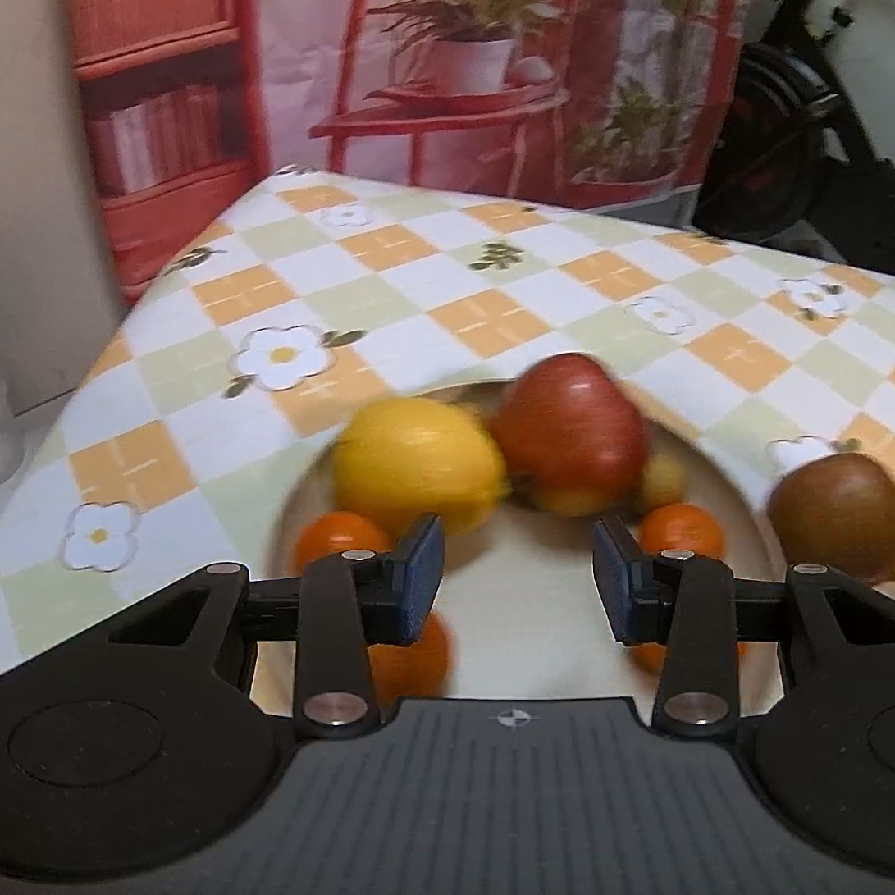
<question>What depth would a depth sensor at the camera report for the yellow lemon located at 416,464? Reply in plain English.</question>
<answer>I'd say 8.1 inches.</answer>
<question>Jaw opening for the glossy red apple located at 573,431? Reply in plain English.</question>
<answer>I'd estimate 2.1 inches.</answer>
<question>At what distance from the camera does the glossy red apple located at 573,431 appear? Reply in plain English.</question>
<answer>Its depth is about 8.8 inches.</answer>
